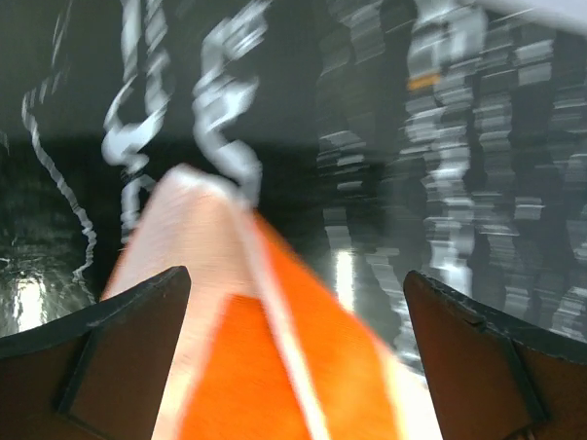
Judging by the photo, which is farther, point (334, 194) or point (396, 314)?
point (396, 314)

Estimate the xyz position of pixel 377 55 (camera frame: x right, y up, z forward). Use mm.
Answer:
(43, 84, 195)

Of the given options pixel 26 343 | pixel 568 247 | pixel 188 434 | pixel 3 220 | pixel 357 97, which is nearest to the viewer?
pixel 26 343

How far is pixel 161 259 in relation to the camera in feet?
0.528

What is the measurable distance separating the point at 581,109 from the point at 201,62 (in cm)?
26.8

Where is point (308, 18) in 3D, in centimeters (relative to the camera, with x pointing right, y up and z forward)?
(0.7, 9.4, 17.8)

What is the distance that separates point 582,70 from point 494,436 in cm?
28.8

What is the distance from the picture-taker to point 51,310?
0.148 metres

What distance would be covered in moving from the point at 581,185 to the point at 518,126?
0.085 meters

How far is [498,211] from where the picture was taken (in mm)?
244

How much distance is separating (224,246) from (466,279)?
0.159 m

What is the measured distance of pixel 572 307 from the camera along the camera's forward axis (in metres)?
0.289

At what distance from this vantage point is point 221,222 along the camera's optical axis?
0.170 m

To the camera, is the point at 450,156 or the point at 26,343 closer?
the point at 26,343

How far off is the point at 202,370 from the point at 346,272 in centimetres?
8.6

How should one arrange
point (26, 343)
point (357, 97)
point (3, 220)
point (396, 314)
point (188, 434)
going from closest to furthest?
point (26, 343)
point (3, 220)
point (188, 434)
point (357, 97)
point (396, 314)

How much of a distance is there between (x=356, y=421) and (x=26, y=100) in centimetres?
21.6

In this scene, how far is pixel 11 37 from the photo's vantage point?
0.444ft

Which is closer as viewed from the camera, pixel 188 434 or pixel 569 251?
pixel 188 434

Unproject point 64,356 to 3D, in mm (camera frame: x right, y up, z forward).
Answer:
(-43, -26, 71)

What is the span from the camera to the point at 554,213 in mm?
268

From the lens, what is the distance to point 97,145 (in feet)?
0.489

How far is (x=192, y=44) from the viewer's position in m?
0.159
